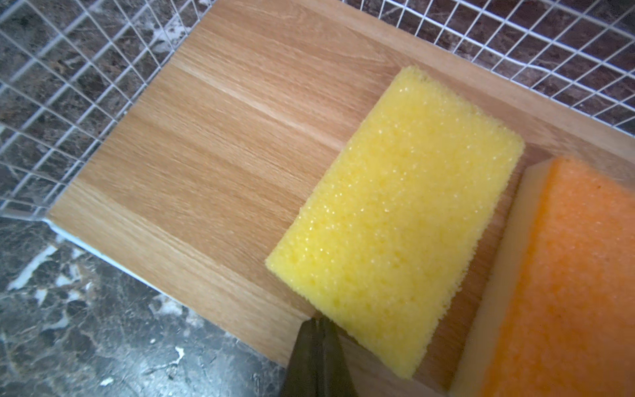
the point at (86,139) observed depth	11.6 cm
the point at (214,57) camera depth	13.4 cm
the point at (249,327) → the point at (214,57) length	14.3 cm
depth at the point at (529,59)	13.1 cm
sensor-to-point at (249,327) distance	10.2 cm
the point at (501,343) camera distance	8.9 cm
